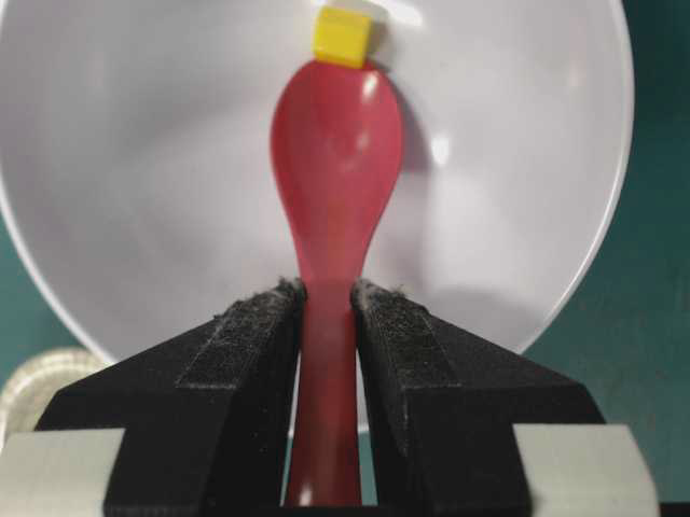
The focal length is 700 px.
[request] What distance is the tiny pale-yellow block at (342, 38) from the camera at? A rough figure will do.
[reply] 191 mm
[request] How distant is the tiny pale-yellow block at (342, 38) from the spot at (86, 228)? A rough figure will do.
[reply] 89 mm
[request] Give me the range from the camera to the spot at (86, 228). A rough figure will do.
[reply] 199 mm
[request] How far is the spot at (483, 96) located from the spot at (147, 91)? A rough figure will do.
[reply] 100 mm
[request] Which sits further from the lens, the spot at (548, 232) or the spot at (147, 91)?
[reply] the spot at (147, 91)
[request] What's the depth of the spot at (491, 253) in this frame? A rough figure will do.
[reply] 194 mm
